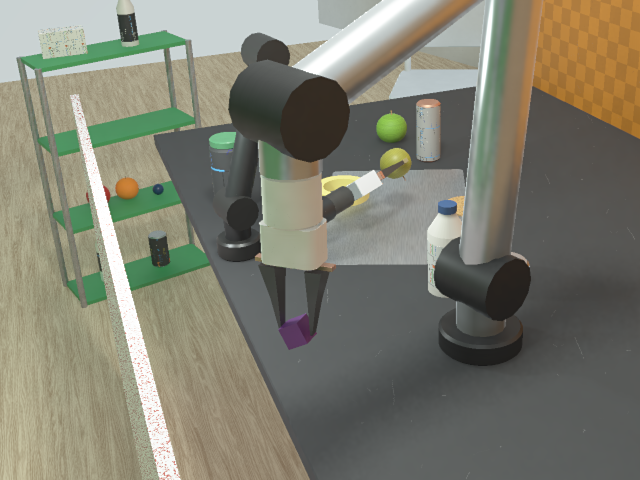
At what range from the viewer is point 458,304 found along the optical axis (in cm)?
128.5

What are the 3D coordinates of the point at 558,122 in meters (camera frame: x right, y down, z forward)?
(0.587, -0.289, 2.197)

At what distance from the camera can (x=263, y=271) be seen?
105.8 centimetres

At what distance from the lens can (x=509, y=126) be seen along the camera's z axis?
1.16 metres

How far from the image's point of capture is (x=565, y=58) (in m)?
2.30

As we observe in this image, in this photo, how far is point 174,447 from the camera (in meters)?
2.35

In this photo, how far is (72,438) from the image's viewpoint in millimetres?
2406

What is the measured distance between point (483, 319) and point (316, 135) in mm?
449

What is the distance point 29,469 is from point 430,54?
13.872 ft

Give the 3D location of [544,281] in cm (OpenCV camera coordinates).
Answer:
(37.4, 6.9, 148.5)

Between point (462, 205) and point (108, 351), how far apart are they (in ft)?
4.76

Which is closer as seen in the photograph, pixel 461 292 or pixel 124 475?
pixel 461 292

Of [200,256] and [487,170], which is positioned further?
[200,256]

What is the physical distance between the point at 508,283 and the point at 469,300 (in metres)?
0.06

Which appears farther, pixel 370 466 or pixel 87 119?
pixel 87 119

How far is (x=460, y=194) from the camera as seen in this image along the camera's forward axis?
6.003 ft

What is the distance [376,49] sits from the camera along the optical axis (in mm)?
988

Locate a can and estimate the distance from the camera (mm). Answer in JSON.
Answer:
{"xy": [428, 130], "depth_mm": 1965}
